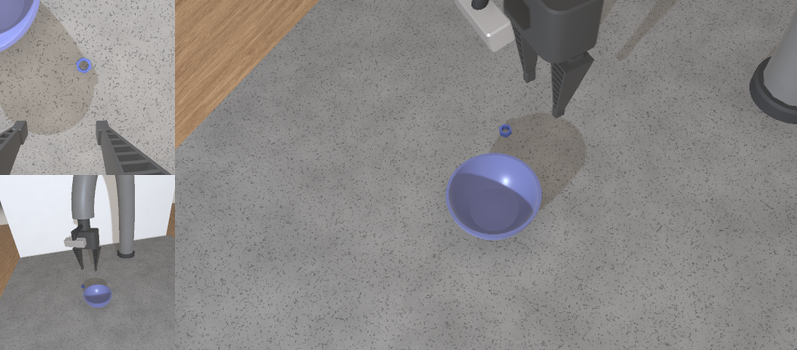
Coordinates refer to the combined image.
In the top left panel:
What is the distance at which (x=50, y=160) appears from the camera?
0.21 meters

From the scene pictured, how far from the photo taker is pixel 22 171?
0.21 metres

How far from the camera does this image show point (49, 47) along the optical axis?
0.18m

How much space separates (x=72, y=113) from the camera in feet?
0.65
